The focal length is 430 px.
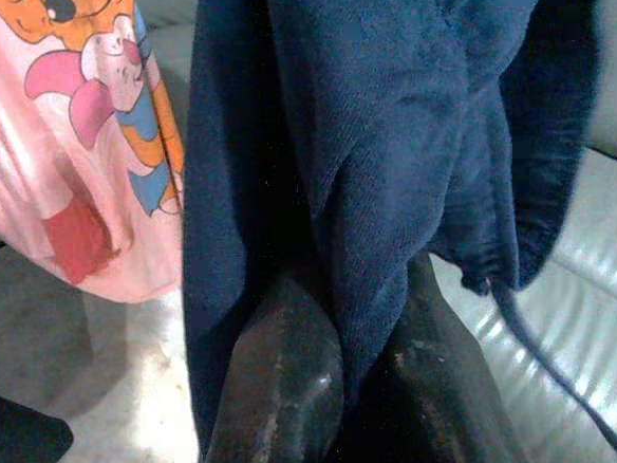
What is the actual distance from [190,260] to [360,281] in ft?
0.130

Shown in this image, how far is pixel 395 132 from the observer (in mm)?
64

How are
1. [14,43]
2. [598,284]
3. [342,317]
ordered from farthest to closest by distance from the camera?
[598,284] > [14,43] > [342,317]

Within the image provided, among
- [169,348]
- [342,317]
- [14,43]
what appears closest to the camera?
[342,317]

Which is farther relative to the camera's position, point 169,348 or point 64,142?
point 169,348

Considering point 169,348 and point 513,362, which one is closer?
point 513,362

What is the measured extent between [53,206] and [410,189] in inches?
22.24

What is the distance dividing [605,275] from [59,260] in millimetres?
704

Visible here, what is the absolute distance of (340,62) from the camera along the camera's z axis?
0.064m

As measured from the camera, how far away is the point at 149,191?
1.845 ft

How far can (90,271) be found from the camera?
0.601 metres

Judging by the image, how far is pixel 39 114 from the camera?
18.59 inches

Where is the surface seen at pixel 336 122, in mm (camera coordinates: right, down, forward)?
(4, -16, 63)

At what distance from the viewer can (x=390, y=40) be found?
0.066 metres

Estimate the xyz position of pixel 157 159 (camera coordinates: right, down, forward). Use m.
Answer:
(-0.191, -0.092, 0.542)

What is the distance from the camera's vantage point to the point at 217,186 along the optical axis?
3.26 inches

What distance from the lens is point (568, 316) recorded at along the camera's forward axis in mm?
480

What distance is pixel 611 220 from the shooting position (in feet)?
1.958

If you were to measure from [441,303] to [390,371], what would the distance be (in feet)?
0.047

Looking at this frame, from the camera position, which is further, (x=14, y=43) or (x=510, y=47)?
(x=14, y=43)

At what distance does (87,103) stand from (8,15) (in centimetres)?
10.2

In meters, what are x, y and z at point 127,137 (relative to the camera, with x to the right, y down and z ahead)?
(-0.218, -0.112, 0.512)

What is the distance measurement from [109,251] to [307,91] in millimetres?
611
